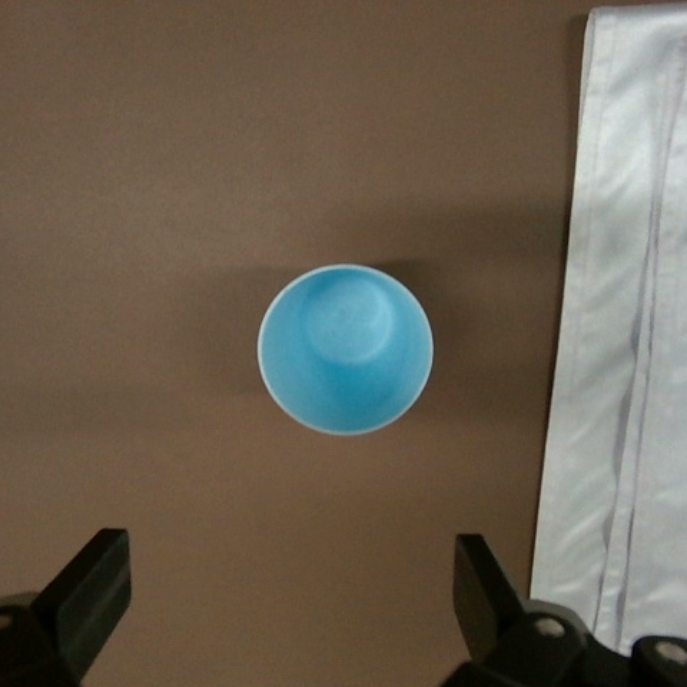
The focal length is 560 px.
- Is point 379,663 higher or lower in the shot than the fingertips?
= Lower
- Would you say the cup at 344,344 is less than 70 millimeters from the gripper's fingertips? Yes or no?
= No
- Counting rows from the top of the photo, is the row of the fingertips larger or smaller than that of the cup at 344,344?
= Larger
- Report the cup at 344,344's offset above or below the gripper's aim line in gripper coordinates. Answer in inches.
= 2 up
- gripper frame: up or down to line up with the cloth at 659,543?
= down
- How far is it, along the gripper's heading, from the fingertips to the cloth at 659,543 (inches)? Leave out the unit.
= 7
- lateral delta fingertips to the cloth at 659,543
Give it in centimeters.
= 21 right
